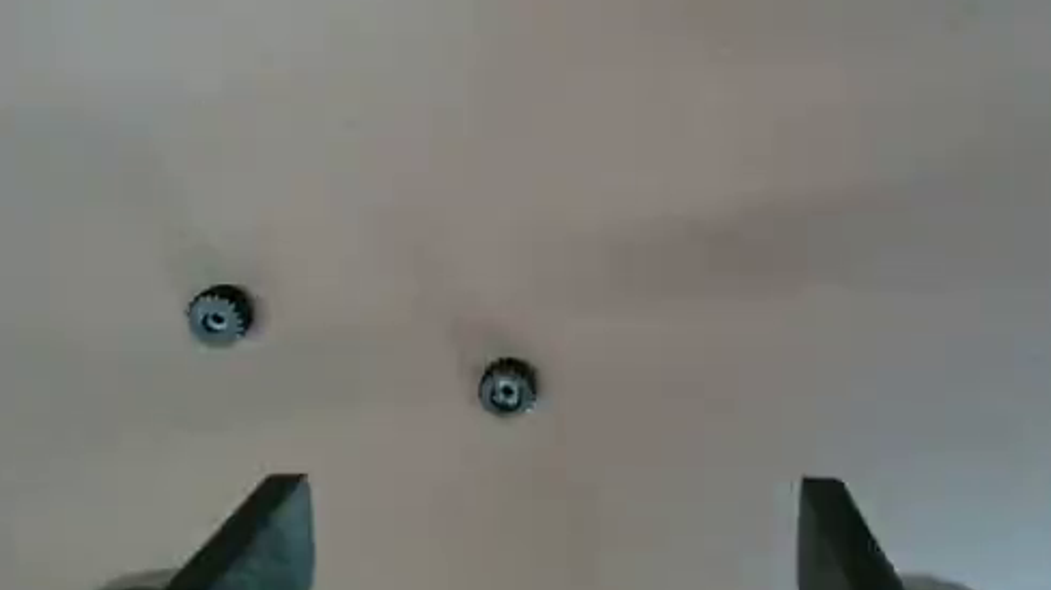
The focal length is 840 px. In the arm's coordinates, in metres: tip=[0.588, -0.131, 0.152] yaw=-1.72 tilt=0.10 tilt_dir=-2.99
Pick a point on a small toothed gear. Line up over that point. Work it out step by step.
Small toothed gear: pixel (225, 308)
Spot straight below the gripper: (576, 260)
Offset right in the picture ≈ -0.128 m
Offset up in the picture ≈ -0.015 m
Picture right, in the arm's axes = (cos(yaw), sin(yaw)) = (cos(-1.72), sin(-1.72)) = (-0.149, -0.989)
Picture up, in the arm's axes = (-sin(yaw), cos(yaw)) = (0.989, -0.149)
Move = offset right · picture right + offset up · picture up = -0.128 · (-0.149, -0.989) + (-0.015) · (0.989, -0.149) = (0.004, 0.129) m
Target = tip + move = (0.588, -0.131) + (0.004, 0.129) = (0.592, -0.002) m
Length of the move = √(0.004² + 0.129²) = 0.129 m
Lined up already (within 0.02 m)? 0.129 ≥ 0.02, so no
